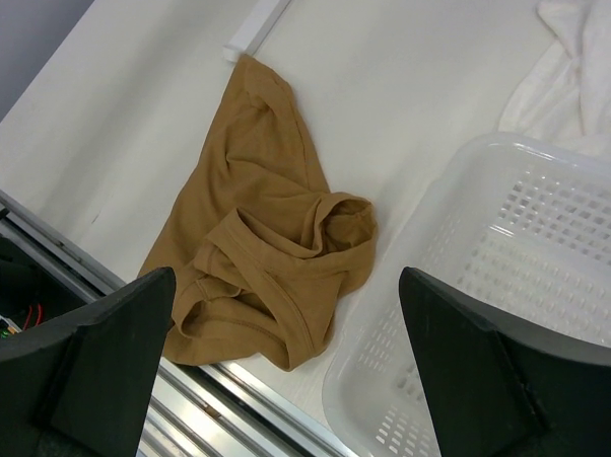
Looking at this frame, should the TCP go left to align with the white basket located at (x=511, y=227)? No
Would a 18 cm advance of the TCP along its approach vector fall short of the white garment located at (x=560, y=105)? Yes
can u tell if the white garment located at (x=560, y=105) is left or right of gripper Pretty sure it's right.
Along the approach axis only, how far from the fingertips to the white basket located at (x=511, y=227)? About 15.6 cm.
